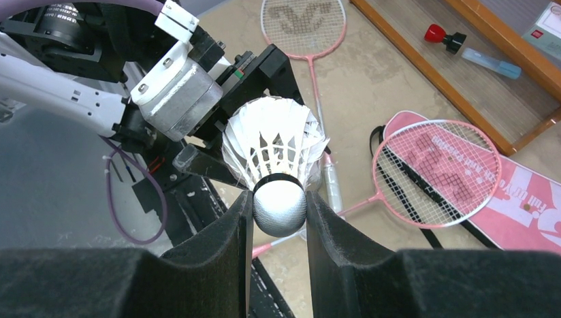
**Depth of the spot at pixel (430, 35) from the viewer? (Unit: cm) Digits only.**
62.2

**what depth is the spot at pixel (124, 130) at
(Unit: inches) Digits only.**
18.6

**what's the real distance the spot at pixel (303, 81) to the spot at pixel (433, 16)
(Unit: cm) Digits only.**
34.3

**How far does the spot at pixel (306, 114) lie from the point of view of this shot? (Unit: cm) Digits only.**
17.5

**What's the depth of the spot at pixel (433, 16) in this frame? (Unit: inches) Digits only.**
26.8

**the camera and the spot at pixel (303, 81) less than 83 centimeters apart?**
yes

